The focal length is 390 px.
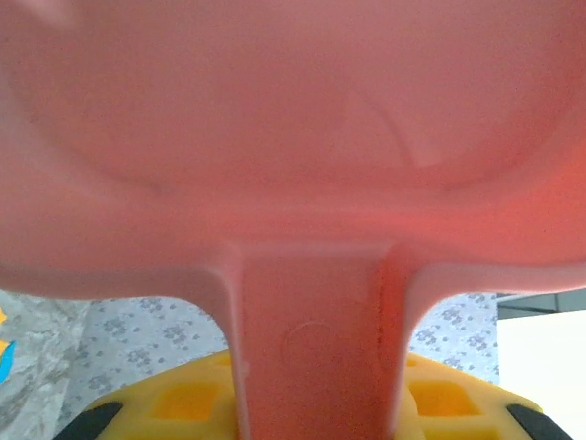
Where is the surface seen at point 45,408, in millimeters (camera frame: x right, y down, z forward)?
(-420, 322, 668)

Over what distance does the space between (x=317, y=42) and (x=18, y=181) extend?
6.2cm

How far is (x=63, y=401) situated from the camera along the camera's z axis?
2.606 feet

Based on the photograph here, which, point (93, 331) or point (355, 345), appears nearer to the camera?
point (355, 345)

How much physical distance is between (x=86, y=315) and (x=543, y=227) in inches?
33.80

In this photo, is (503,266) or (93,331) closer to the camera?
(503,266)

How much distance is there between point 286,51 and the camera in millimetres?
78

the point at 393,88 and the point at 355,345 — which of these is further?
the point at 393,88

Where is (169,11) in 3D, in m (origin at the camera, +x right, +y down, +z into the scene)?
(-0.024, -0.040, 0.075)

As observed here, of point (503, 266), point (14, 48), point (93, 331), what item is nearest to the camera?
point (503, 266)

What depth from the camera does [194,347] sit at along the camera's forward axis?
2.796 ft

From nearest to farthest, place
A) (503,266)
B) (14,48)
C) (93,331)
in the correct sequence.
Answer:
(503,266)
(14,48)
(93,331)

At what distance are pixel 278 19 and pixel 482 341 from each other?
101.6 cm

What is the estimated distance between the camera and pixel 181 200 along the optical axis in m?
0.078

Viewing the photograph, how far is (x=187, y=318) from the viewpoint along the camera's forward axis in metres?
0.872

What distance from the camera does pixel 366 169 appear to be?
0.082m

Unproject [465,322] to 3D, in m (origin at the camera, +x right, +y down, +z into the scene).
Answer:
(0.423, 0.251, 0.933)

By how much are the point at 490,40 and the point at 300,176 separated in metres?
0.048

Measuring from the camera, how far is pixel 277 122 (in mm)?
82

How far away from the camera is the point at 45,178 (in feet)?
0.249

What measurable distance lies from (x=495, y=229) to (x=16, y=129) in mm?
93

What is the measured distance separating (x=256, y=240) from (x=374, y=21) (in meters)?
0.050

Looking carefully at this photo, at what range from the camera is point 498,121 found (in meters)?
0.081
